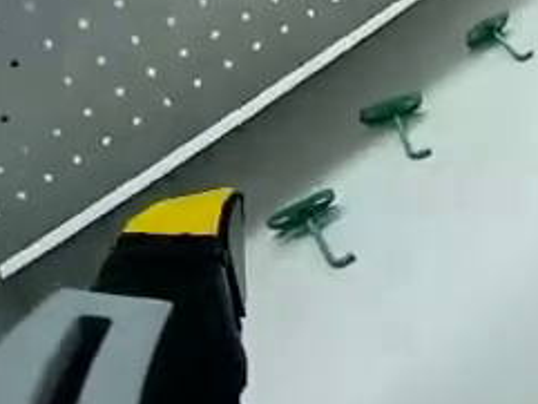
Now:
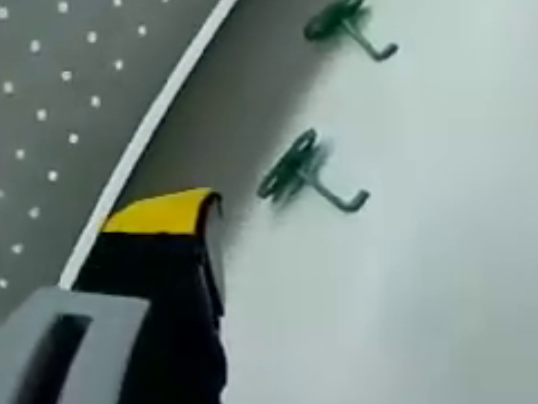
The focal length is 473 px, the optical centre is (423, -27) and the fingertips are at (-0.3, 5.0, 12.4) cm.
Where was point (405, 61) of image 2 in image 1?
[436, 167]
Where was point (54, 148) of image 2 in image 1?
[87, 141]
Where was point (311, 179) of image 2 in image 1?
[315, 231]
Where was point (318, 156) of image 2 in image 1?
[330, 215]
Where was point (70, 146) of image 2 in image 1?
[101, 145]
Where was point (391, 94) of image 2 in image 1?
[414, 190]
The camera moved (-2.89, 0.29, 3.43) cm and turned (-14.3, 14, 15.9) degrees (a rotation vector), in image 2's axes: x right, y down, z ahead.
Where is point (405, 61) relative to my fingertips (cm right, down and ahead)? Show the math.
In image 1: (436, 167)
Lens distortion: too large to triangulate
Depth ≈ 25.9 cm
Right of the camera = (x - centre x) * depth / focal length = (405 - 423) * 25.9 / 473 = -1.0 cm
Down from the camera = (y - centre y) * depth / focal length = (61 - (-27)) * 25.9 / 473 = 4.8 cm
Offset = (right, down, depth) - fingertips = (-1.0, 4.8, 25.9) - (-0.3, 5.0, 12.4) = (-0.7, -0.2, 13.5) cm
Between the fingers? no
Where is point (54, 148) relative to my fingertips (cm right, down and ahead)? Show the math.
In image 1: (87, 141)
Lens distortion: too large to triangulate
Depth ≈ 18.0 cm
Right of the camera ≈ -19.5 cm
Down from the camera ≈ 9.2 cm
Offset = (right, down, depth) - fingertips = (-19.5, 9.2, 18.0) - (-0.3, 5.0, 12.4) = (-19.2, 4.2, 5.6) cm
Between the fingers? no
